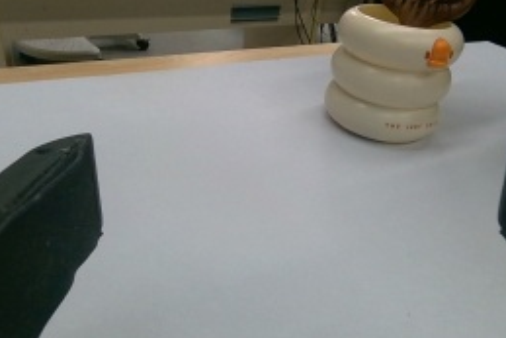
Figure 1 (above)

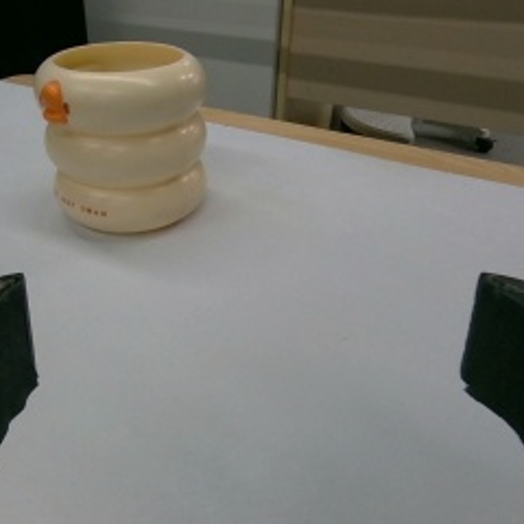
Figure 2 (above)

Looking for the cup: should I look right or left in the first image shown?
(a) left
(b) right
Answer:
b
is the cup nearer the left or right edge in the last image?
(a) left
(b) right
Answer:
a
